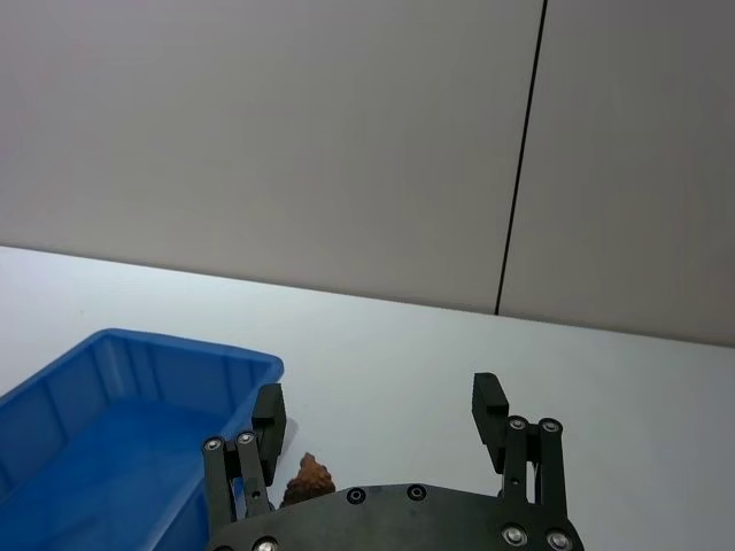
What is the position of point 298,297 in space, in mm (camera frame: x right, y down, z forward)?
(-87, 28, 584)

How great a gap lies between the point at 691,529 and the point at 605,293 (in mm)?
268

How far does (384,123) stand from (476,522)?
472 millimetres

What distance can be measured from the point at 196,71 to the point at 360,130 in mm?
204

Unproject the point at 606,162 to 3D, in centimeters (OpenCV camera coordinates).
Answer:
(24.9, -11.7, 46.3)

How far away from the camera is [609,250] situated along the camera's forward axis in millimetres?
503

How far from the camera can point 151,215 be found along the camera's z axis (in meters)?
0.62

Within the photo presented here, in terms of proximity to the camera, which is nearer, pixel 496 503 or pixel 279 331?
pixel 496 503

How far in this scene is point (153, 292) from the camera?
592 mm

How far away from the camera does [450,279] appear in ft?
1.87

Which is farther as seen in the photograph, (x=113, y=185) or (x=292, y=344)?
(x=113, y=185)

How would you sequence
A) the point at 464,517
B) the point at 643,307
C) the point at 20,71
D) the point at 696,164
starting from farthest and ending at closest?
the point at 20,71, the point at 643,307, the point at 696,164, the point at 464,517

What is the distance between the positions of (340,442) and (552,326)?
0.30m

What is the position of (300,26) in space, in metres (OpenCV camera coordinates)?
(-0.071, -0.272, 0.490)

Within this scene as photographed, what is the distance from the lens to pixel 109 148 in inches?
23.17

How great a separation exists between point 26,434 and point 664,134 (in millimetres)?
608

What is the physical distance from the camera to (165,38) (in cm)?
51.6

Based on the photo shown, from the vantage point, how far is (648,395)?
43.5 centimetres

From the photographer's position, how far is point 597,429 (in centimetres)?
39.9

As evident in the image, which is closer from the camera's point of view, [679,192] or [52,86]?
[679,192]

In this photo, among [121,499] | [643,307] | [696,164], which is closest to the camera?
[121,499]

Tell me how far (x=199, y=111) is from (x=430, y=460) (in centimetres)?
46.5

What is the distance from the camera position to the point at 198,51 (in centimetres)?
51.8
